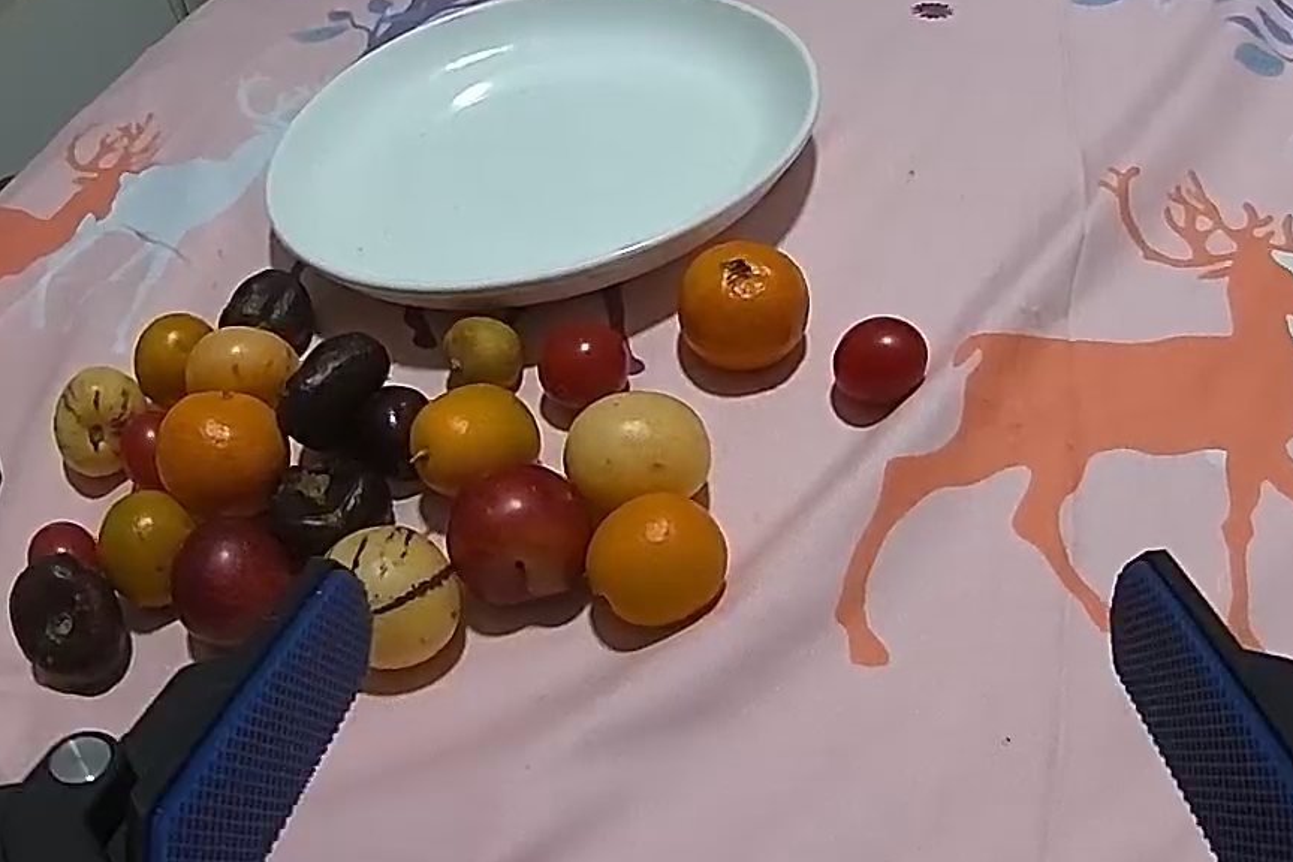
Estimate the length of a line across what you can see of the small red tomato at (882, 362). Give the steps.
Actual size ≈ 3.0 cm
Endpoints: (832, 362), (927, 362)
Apparent size = 927 - 832 = 95 px
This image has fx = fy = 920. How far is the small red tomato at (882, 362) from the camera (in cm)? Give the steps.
Distance = focal length · actual size / apparent size = 920 · 3.0 / 95 = 29.1 cm
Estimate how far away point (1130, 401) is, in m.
0.296
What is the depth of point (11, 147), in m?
1.148
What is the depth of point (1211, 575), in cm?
23.8
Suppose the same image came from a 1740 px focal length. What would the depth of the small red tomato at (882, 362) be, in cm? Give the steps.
Distance = focal length · actual size / apparent size = 1740 · 3.0 / 95 = 54.9 cm
